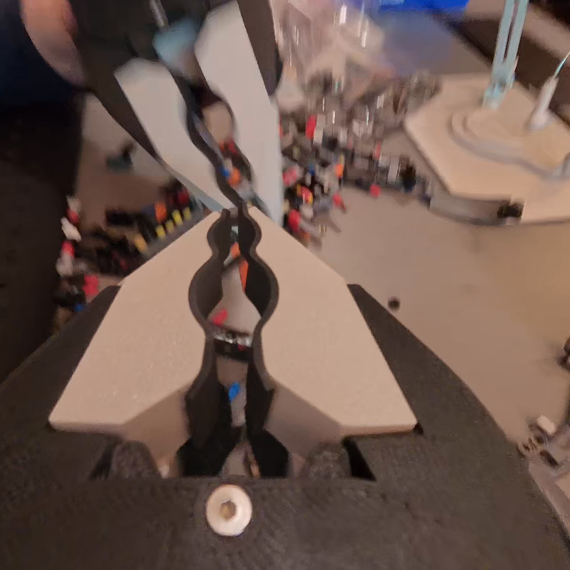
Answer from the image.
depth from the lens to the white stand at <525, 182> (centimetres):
36.9
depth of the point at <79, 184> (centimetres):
30.1
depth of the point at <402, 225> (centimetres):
32.4
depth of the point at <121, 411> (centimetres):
6.4
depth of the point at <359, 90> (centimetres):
37.0
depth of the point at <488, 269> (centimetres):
30.9
